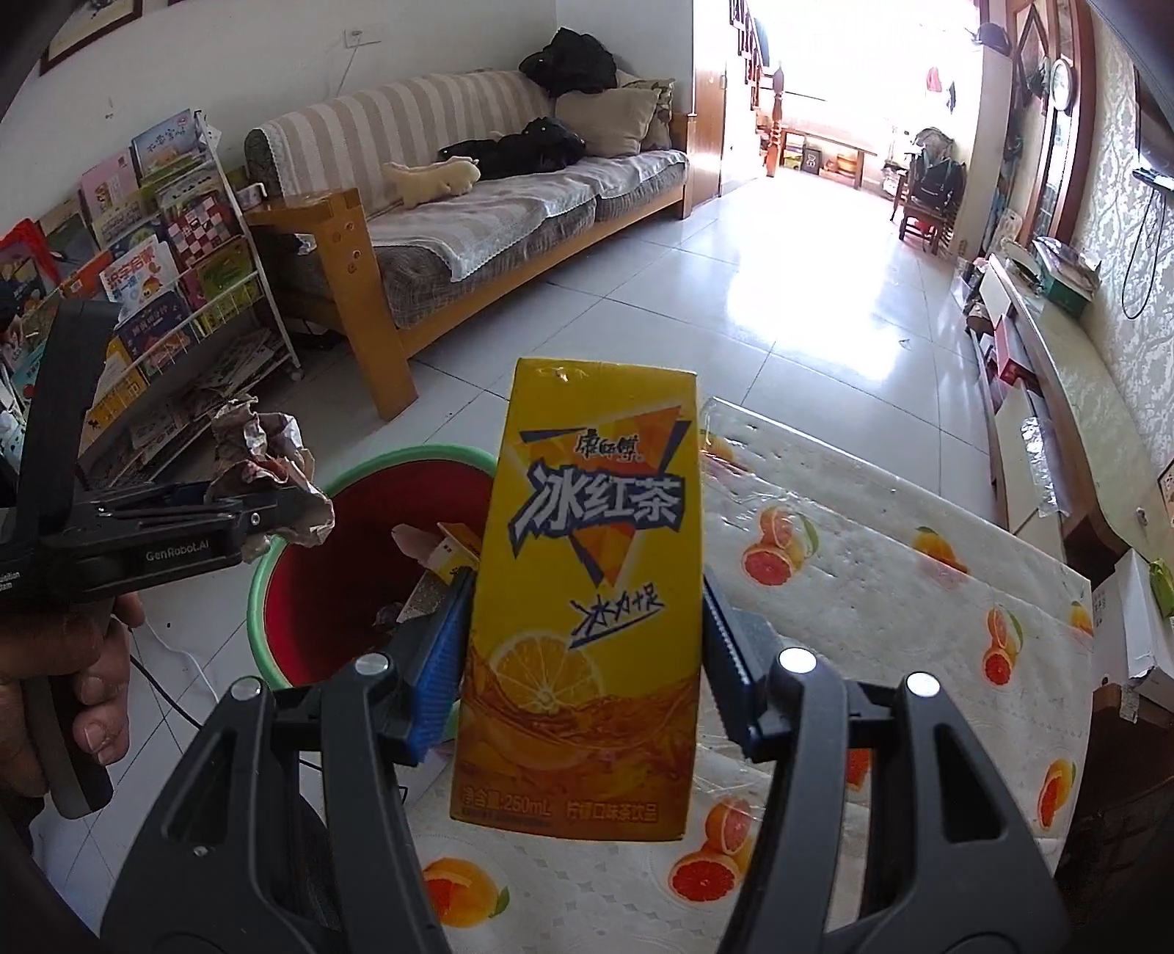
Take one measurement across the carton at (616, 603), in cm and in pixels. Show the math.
Actual size ≈ 5.4 cm
Edges: (475, 589), (702, 613)
Size in pixels = √((702 − 475)² + (613 − 589)²) = 228 px
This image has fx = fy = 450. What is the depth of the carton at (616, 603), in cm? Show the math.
Distance from the camera = focal length × actual size ÷ size in pixels = 450 × 5.4 ÷ 228 = 10.7 cm
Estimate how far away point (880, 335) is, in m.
1.370
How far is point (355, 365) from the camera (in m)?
1.291
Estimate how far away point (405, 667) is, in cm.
7.6
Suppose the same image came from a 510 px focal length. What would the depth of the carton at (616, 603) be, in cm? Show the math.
Distance from the camera = focal length × actual size ÷ size in pixels = 510 × 5.4 ÷ 228 = 12.1 cm
